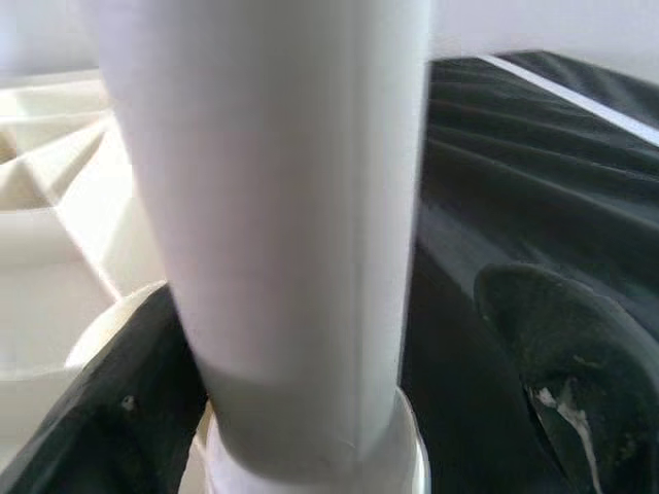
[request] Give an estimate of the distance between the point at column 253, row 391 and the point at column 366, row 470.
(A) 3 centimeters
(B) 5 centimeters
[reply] A
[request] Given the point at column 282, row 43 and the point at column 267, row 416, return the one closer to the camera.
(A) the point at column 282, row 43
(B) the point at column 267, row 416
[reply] A
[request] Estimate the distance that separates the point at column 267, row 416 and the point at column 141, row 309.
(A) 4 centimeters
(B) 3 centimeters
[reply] B
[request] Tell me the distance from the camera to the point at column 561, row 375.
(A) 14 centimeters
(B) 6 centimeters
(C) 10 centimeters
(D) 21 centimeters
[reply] B
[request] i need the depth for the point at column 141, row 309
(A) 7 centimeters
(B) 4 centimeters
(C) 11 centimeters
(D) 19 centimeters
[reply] A
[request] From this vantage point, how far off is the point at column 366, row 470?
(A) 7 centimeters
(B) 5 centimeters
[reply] A
